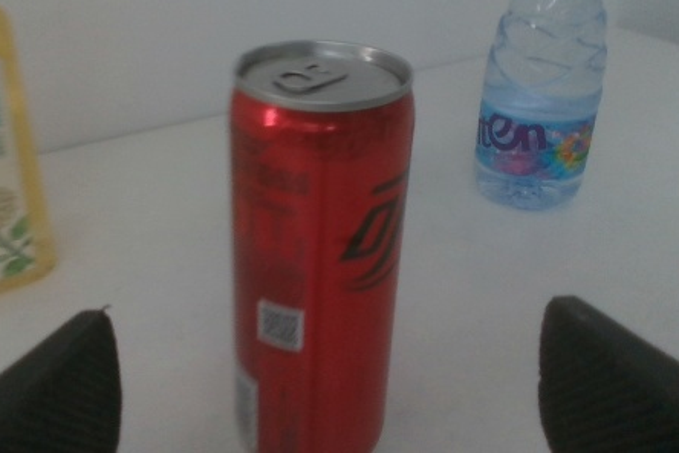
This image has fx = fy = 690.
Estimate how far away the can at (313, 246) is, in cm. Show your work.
Actual size ≈ 5.2 cm
Edge pixels: (234, 246), (399, 246)
Size in the image = 399 - 234 = 165 px
Distance = focal length × actual size / size in the image = 690 × 5.2 / 165 = 21.7 cm
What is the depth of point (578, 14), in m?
0.364
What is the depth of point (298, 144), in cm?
18.5
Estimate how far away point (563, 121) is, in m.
0.382
